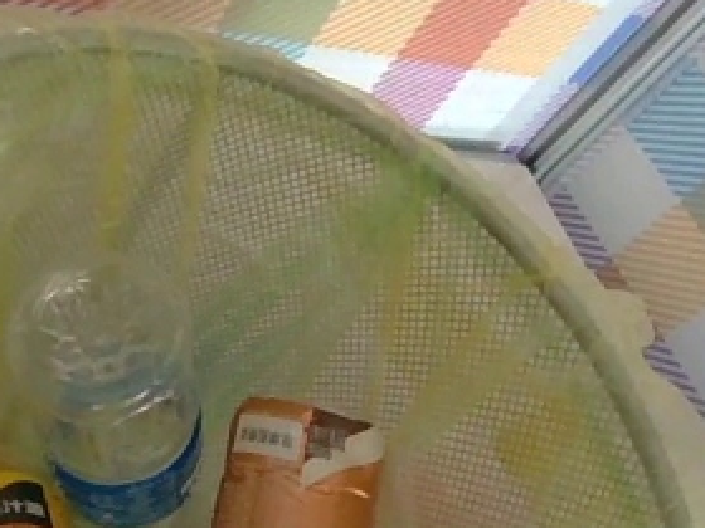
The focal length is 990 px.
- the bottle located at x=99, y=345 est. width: 6.1 centimeters
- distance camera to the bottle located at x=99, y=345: 37.1 centimeters
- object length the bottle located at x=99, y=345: 10.8 centimeters
